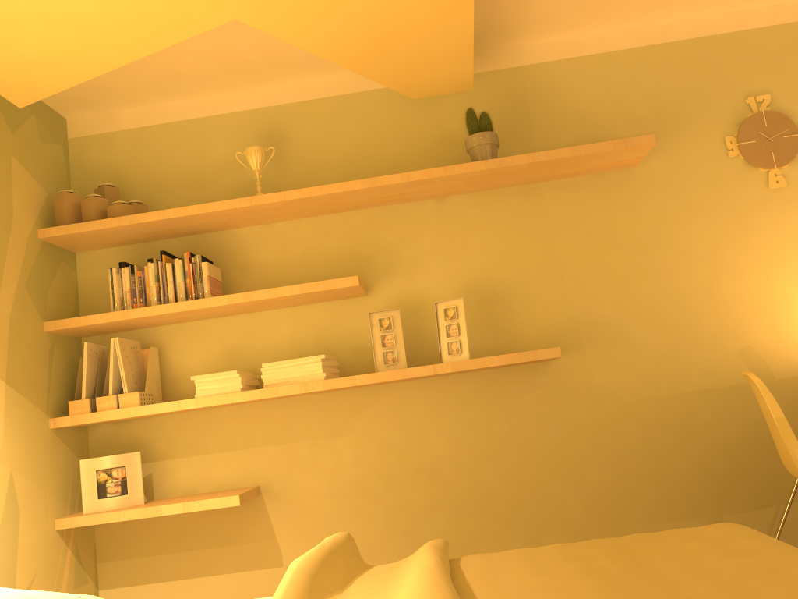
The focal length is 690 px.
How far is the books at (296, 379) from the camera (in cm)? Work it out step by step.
Endpoints: (263, 383), (339, 375)
Physical span ≈ 32.3 cm
Span in pixels = √((339 - 263)² + (383 - 375)²) = 76 px
Depth = focal length · physical span / span in pixels = 690 · 32.3 / 76 = 293.2 cm
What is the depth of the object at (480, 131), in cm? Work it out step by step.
Endpoints: (472, 108), (472, 161)
Physical span ≈ 23.2 cm
Span in pixels = 161 - 108 = 53 px
Depth = focal length · physical span / span in pixels = 690 · 23.2 / 53 = 302.0 cm
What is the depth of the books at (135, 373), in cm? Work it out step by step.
Endpoints: (130, 340), (135, 406)
Physical span ≈ 28.5 cm
Span in pixels = √((135 - 130)² + (406 - 340)²) = 66 px
Depth = focal length · physical span / span in pixels = 690 · 28.5 / 66 = 298.0 cm
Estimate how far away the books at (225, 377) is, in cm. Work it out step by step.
Endpoints: (190, 378), (260, 375)
Physical span ≈ 29.7 cm
Span in pixels = √((260 - 190)² + (378 - 375)²) = 70 px
Depth = focal length · physical span / span in pixels = 690 · 29.7 / 70 = 292.8 cm
